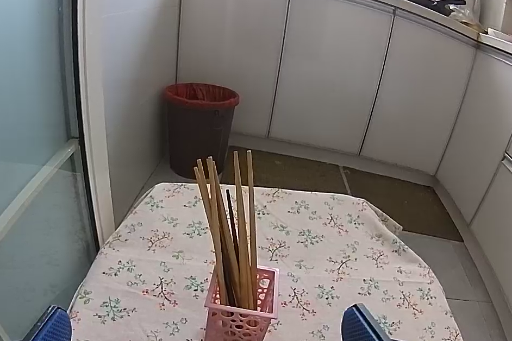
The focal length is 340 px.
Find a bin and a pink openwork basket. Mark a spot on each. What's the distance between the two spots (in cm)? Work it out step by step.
Bin: pixel (200, 110), depth ≈ 103.5 cm
Pink openwork basket: pixel (233, 330), depth ≈ 36.5 cm
Gap across the image ≈ 47.3 cm
Depth gap = 103.5 - 36.5 = 67.0 cm
Straight-line distance = sqrt(gap across the image^2 + depth gap^2) = sqrt(47.3^2 + 67.0^2) = 82.0 cm
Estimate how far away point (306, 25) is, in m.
1.042
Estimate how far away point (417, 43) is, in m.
0.967
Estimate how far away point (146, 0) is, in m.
0.790
